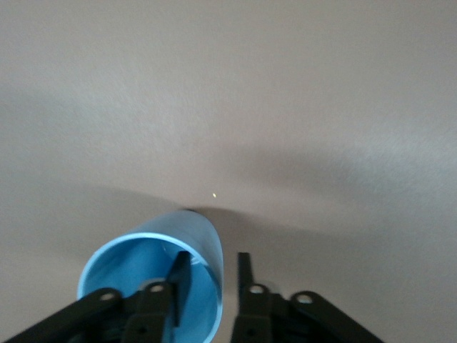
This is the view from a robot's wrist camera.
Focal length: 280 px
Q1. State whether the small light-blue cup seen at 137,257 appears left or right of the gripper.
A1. Left.

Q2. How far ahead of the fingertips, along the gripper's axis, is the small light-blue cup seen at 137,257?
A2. 0.037 metres.

